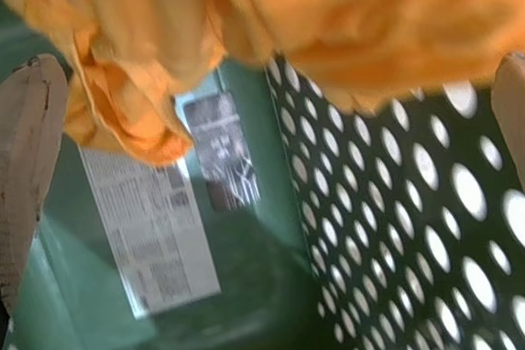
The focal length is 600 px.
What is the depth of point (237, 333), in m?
0.518
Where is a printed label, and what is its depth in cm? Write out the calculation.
Pixel: (146, 202)
Endpoints: (106, 235), (196, 205)
Apparent span = √((196 − 106)² + (235 − 205)²) = 95 px
True span ≈ 7.7 cm
Distance from the camera = focal length × true span ÷ apparent span = 600 × 7.7 ÷ 95 = 48.6 cm
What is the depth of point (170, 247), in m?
0.503
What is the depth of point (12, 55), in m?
0.436
